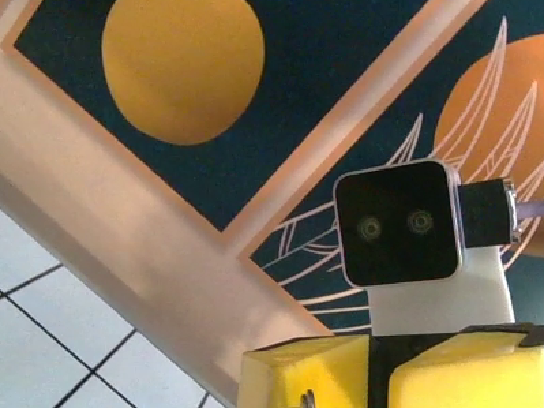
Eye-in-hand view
Query: Camera-to-pixel (438, 283) range?
Result: approximately 17.8 centimeters
Query: Could you work out the distance between pixel (509, 130) and pixel (438, 283)?
Result: approximately 42.9 centimeters
Query: Depth reading at pixel (0, 37)?
Result: approximately 61.9 centimeters
Query: What's the distance to pixel (330, 71) from the camera position?
Result: approximately 56.9 centimeters
Query: Pixel (405, 201) and pixel (509, 130): which of them is farther from the lens?
Result: pixel (509, 130)
Query: Next, the distance between pixel (0, 37) and pixel (330, 71).
Result: approximately 36.5 centimeters
Query: What distance is pixel (167, 194) from the camera at?
Result: approximately 62.1 centimeters
